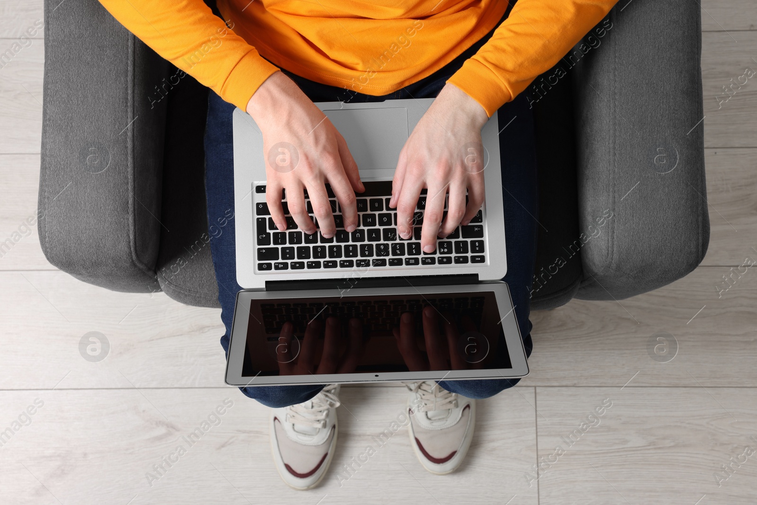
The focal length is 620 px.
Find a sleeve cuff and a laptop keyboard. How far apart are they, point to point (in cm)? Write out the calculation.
Sleeve cuff: at (481, 85), depth ≈ 70.6 cm
Laptop keyboard: at (362, 240), depth ≈ 74.1 cm
Offset across the image ≈ 22.3 cm
Depth offset = 74.1 - 70.6 = 3.5 cm
Distance = sqrt(offset across the image^2 + depth offset^2) = sqrt(22.3^2 + 3.5^2) = 22.6 cm
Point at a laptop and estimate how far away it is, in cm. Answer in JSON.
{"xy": [369, 273], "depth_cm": 73.5}
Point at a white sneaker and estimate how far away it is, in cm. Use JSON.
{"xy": [305, 438], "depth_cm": 100.1}
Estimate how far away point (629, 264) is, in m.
0.736
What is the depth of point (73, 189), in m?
0.714
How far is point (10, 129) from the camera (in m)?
1.153
